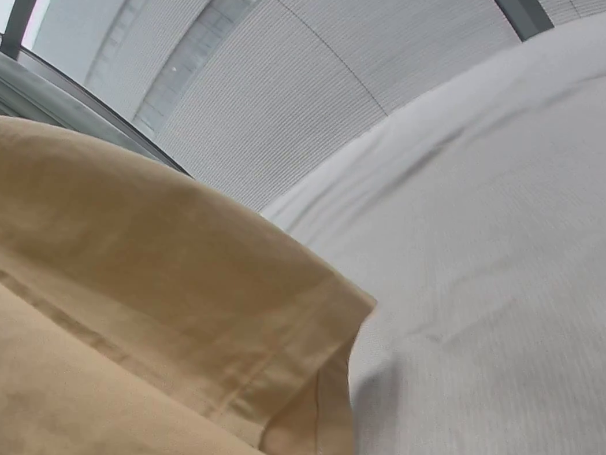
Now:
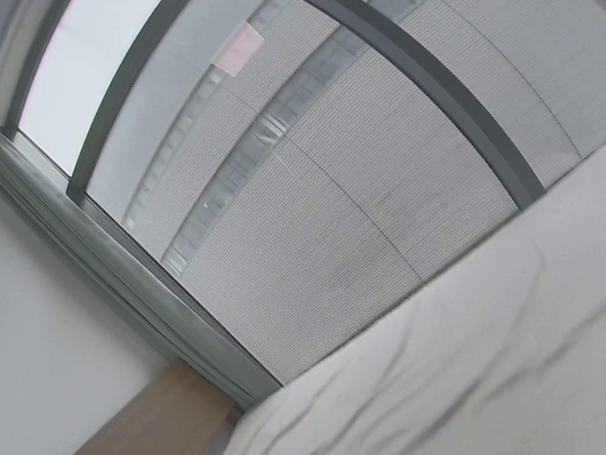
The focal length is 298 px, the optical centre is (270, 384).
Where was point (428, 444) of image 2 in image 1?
[394, 193]
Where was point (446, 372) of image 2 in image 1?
[422, 139]
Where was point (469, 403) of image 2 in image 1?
[449, 149]
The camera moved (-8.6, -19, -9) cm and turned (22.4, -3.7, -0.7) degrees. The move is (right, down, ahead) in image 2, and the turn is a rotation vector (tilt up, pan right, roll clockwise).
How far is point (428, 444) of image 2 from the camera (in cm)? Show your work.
Match in image 1: (394, 193)
Lens distortion: too large to triangulate
Estimated depth ≈ 44.3 cm
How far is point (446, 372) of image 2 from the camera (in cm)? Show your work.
Match in image 1: (422, 139)
Lens distortion: too large to triangulate
Estimated depth ≈ 53.3 cm
